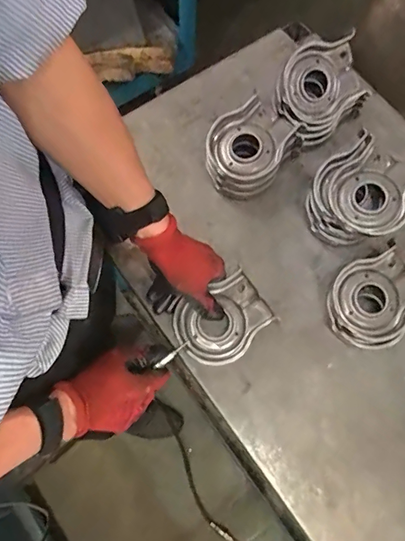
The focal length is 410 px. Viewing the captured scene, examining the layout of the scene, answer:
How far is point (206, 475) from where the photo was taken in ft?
3.769

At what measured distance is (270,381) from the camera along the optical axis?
52.0cm

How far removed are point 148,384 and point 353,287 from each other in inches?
11.55

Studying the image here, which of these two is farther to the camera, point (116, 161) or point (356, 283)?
point (356, 283)

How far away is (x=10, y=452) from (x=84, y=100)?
1.044 feet

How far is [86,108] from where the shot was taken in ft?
1.157

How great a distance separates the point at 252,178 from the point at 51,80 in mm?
297

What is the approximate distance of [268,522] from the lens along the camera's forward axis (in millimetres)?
1120

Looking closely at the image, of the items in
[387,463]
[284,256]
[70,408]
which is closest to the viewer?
[70,408]

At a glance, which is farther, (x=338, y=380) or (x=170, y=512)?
(x=170, y=512)

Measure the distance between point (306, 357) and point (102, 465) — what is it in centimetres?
89.9

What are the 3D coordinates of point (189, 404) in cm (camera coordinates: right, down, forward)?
(-3.7, 38.8, 119.4)

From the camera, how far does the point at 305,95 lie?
61.3cm

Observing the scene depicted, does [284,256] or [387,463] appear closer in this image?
[387,463]

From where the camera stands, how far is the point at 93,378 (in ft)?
1.482

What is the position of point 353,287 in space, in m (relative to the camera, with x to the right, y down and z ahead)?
(0.200, 0.022, 0.549)

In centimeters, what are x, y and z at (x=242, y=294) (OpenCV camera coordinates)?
(5.3, 3.2, 55.8)

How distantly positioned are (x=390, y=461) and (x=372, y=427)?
44 millimetres

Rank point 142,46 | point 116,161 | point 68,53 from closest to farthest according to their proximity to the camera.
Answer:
point 68,53 < point 116,161 < point 142,46

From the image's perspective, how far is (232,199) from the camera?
612mm

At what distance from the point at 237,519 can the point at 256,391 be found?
2.632ft

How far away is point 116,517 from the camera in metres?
1.124

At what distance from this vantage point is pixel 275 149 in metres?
0.577
